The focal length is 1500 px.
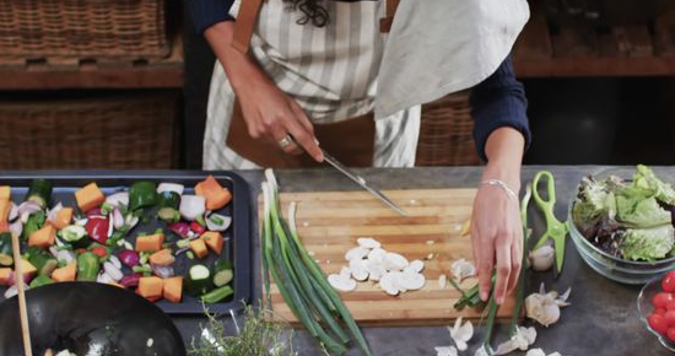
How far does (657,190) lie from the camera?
271 cm

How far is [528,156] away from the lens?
4227 millimetres

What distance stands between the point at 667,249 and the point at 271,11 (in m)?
0.84

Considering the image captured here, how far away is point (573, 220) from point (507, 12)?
1.31 feet

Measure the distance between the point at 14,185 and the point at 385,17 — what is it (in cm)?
77

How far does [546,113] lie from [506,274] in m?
1.66

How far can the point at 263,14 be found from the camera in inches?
110

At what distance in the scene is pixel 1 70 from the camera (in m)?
3.83

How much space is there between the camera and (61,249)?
8.86 feet

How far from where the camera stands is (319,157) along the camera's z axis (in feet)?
9.11

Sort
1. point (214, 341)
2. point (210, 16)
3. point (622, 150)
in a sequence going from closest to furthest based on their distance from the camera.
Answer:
1. point (214, 341)
2. point (210, 16)
3. point (622, 150)

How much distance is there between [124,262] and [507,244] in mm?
686

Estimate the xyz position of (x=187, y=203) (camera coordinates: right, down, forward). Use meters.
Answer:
(-0.28, 0.05, 2.79)

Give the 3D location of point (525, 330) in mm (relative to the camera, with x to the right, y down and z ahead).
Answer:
(328, 266, 2616)

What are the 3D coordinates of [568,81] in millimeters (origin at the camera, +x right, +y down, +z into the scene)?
(639, -266, 4149)

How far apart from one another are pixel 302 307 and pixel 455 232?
0.35 m

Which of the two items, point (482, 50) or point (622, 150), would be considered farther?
point (622, 150)

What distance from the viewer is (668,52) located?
393 cm

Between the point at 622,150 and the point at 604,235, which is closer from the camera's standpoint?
the point at 604,235

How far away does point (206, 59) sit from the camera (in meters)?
3.71

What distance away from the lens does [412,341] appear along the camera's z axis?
2.61 m

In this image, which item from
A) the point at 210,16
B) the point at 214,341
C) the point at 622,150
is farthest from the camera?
the point at 622,150
